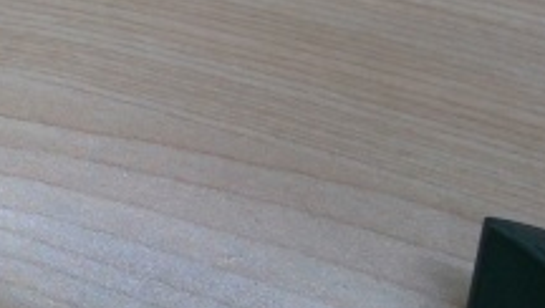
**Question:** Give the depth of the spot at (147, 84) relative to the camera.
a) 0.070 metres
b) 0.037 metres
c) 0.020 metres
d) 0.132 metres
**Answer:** d

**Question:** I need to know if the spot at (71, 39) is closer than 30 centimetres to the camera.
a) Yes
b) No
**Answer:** a

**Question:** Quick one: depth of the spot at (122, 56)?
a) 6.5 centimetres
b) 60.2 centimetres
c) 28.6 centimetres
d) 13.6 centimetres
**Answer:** d

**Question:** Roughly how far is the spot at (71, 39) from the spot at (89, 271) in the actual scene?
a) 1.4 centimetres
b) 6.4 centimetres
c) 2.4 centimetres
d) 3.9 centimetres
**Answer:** b

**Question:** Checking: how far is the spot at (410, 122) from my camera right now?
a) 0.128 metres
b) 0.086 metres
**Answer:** a

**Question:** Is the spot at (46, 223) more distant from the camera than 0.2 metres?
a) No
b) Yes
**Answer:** a

